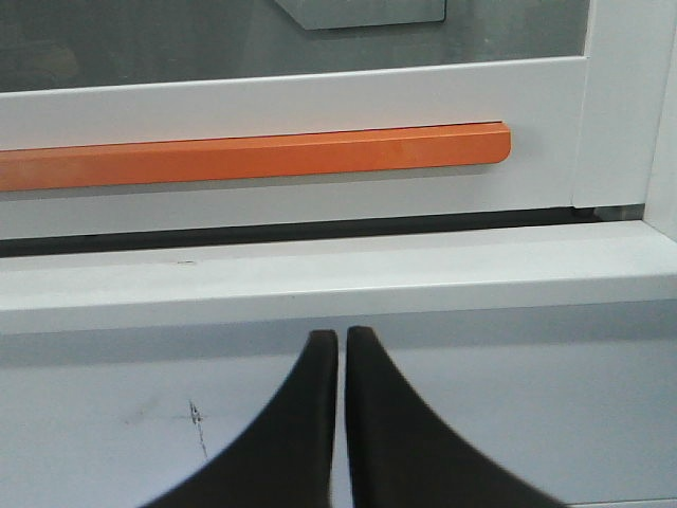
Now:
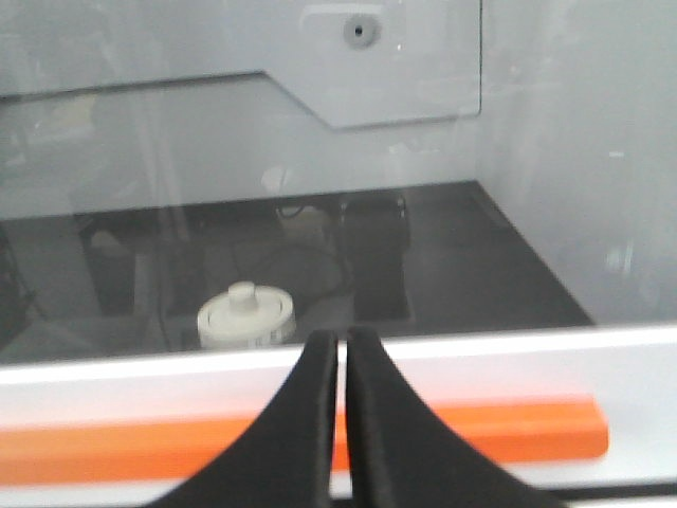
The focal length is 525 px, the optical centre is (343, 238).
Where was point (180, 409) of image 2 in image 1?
[151, 132]
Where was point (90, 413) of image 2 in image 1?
[71, 134]
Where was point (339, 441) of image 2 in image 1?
[286, 150]
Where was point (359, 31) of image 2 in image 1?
out of view
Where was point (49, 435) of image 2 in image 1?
[34, 150]
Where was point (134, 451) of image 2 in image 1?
[112, 155]
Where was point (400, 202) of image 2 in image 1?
hidden
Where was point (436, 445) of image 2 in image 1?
on the gripper
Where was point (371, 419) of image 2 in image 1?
on the gripper
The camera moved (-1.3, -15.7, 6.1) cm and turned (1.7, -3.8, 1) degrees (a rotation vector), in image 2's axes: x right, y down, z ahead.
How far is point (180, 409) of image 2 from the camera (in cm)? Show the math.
Same point in image 1: (151, 132)
Lens distortion: small
With the camera's turn undone = (151, 132) rotated by (-1.7, 3.8, -1) degrees = (189, 153)
Parallax in y = 153 − 409 = -256 px
Pixels from centre = 153 − 238 = -85 px
Depth = (focal length × move down − pixels from centre × move ahead) ÷ parallax = (525 × (-15.7) − (-85) × 6.1) ÷ (-256) = (-8242.5 − (-518.5)) ÷ (-256) = -7724 ÷ (-256) = 30.2 cm
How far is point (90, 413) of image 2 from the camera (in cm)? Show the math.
Same point in image 1: (71, 134)
Lens distortion: small
With the camera's turn undone = (71, 134) rotated by (-1.7, 3.8, -1) degrees = (113, 157)
Parallax in y = 157 − 413 = -256 px
Pixels from centre = 157 − 238 = -81 px
Depth = (focal length × move down − pixels from centre × move ahead) ÷ parallax = (525 × (-15.7) − (-81) × 6.1) ÷ (-256) = (-8242.5 − (-494.1)) ÷ (-256) = -7748.4 ÷ (-256) = 30.3 cm
